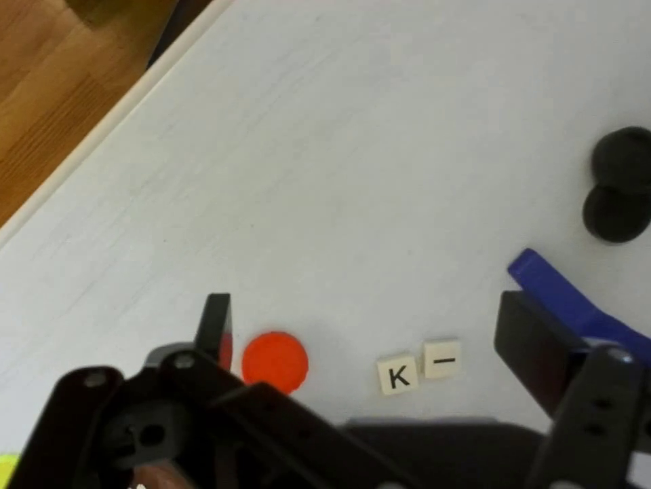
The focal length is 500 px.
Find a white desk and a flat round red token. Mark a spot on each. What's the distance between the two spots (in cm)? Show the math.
White desk: at (352, 170), depth ~ 22.0 cm
Flat round red token: at (275, 361), depth ~ 23.7 cm
Offset across the image ~ 9.5 cm
Depth offset = 23.7 - 22.0 = 1.7 cm
Distance = sqrt(offset across the image**2 + depth offset**2) = sqrt(9.5**2 + 1.7**2) = 9.7 cm
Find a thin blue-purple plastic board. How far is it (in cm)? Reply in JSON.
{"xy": [573, 304], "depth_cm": 22.7}
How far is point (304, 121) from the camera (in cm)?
21.3
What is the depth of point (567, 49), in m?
0.217
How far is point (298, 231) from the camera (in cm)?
22.5
